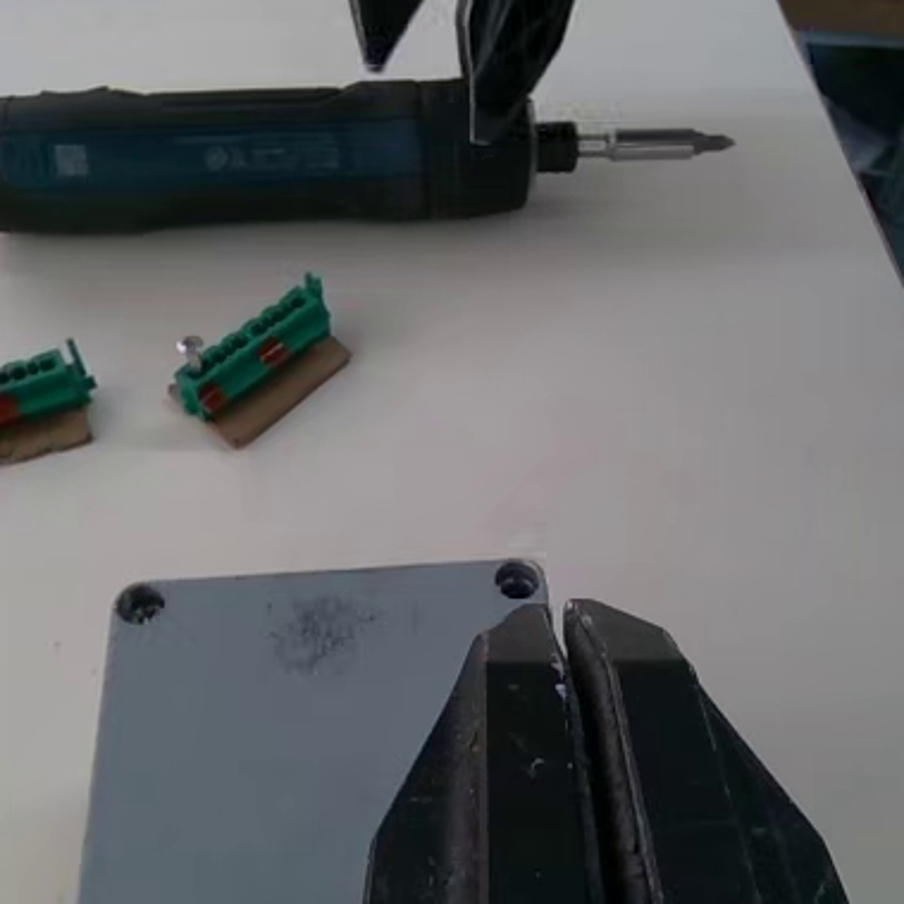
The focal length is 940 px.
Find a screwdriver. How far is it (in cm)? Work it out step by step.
Position in the image: (101, 161)
Opposite edges: (332, 90), (335, 216)
Apparent span = sqrt((335 - 332)**2 + (216 - 90)**2) = 126 px
True span ~ 3.5 cm
Distance = focal length * true span / apparent span = 940 * 3.5 / 126 = 26.1 cm
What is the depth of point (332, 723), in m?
0.139
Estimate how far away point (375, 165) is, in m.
0.267
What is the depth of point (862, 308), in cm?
28.4
